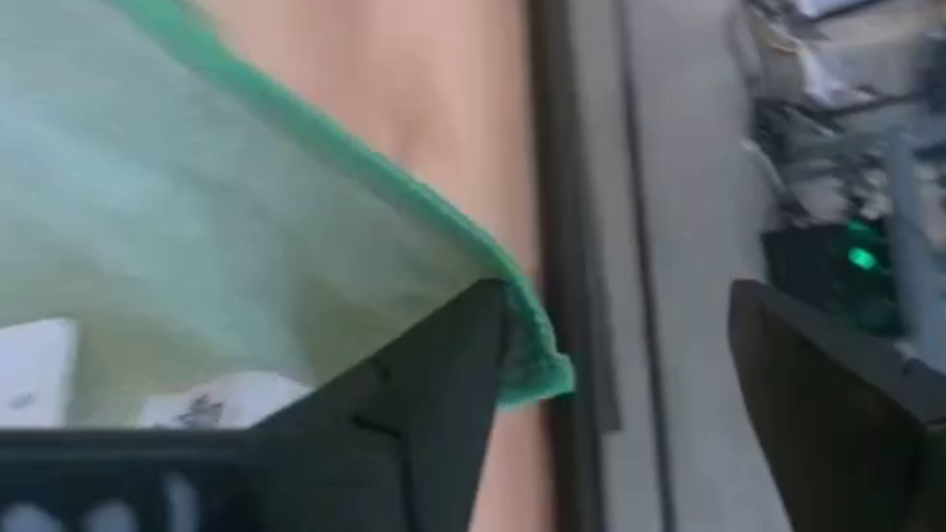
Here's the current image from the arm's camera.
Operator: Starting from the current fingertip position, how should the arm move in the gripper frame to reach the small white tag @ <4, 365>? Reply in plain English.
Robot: The small white tag @ <4, 365> is 14.6 cm to the left, 3.7 cm down and 3.2 cm forward.
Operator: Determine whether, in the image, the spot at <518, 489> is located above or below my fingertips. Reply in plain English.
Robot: The spot at <518, 489> appears below the fingertips in the image.
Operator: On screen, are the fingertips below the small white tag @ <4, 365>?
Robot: No.
